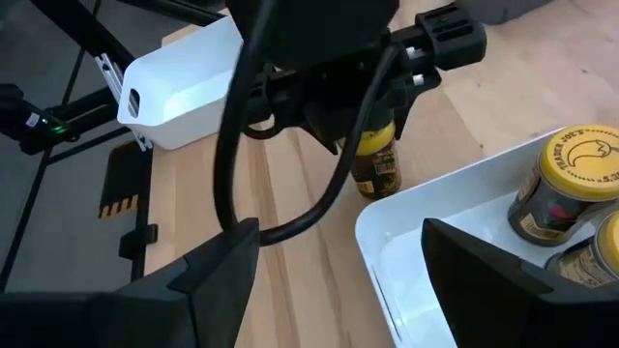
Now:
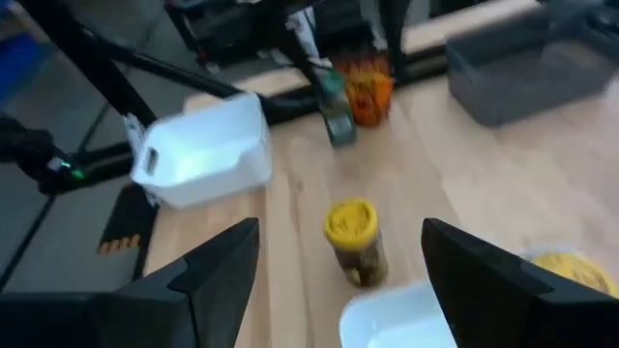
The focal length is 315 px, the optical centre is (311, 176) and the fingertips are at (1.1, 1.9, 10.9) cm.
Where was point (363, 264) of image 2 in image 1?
[377, 172]
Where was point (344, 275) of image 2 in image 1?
[358, 187]
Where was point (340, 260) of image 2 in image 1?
[353, 173]
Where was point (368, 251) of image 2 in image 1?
[383, 157]
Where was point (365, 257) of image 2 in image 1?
[379, 164]
